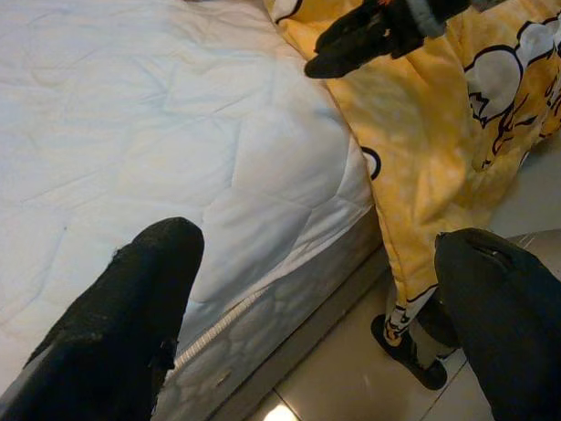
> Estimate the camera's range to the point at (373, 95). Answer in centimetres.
roughly 40.4 cm
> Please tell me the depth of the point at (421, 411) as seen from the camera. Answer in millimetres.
roughly 755 mm
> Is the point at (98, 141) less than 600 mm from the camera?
yes
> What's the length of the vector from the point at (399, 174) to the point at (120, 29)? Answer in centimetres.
roughly 40.0 cm
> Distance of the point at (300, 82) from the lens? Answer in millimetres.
roughly 412 mm
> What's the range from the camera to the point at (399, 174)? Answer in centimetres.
roughly 40.6 cm
